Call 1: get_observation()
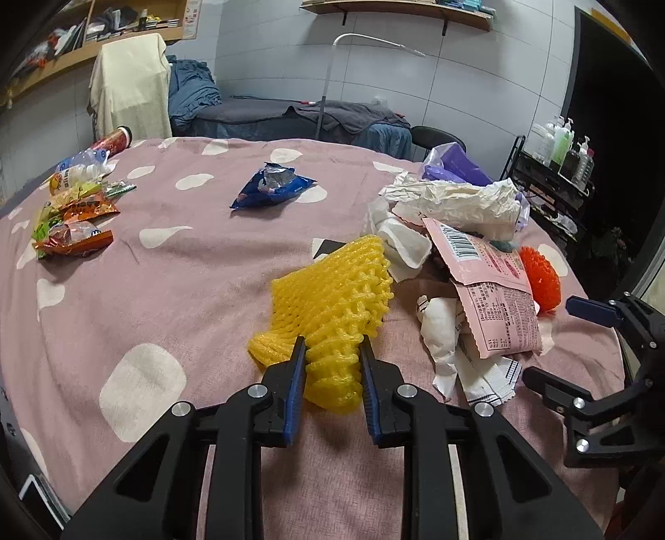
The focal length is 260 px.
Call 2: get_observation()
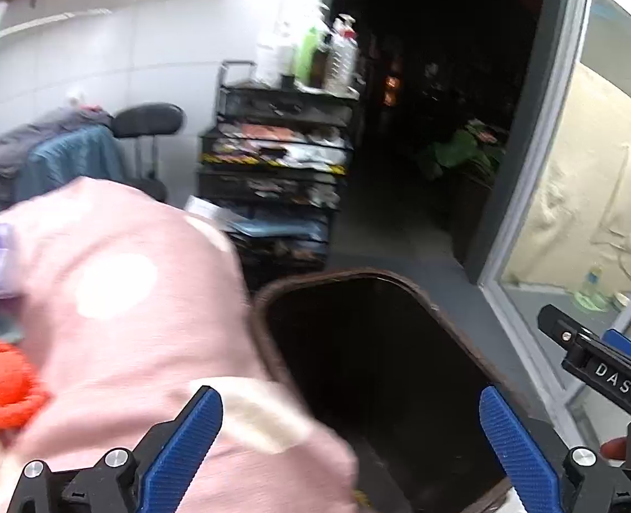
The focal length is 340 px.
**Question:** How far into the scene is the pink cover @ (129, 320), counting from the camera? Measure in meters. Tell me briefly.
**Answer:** About 0.222m.

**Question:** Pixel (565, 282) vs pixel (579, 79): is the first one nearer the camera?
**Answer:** No.

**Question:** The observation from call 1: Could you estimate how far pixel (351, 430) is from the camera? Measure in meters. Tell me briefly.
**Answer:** About 0.115m.

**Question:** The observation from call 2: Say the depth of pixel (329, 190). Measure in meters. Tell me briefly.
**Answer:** Maybe 0.772m.

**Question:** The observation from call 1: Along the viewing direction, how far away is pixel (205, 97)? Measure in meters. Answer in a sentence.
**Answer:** That's 1.286m.

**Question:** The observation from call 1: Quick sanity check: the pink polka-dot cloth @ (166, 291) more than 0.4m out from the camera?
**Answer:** No.

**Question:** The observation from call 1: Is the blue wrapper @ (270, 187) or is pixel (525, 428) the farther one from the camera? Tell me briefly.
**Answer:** Farther: the blue wrapper @ (270, 187)

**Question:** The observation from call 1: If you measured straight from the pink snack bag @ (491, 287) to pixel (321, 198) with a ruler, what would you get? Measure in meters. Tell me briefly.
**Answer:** Roughly 0.246m.

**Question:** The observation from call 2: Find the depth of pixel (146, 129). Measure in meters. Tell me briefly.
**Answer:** Close to 1.140m.

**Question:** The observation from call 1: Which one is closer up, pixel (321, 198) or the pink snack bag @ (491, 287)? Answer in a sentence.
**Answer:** The pink snack bag @ (491, 287) is nearer the lens.

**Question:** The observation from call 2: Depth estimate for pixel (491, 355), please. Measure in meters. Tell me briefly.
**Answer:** About 1.242m.

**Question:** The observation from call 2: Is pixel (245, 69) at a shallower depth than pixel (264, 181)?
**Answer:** No.

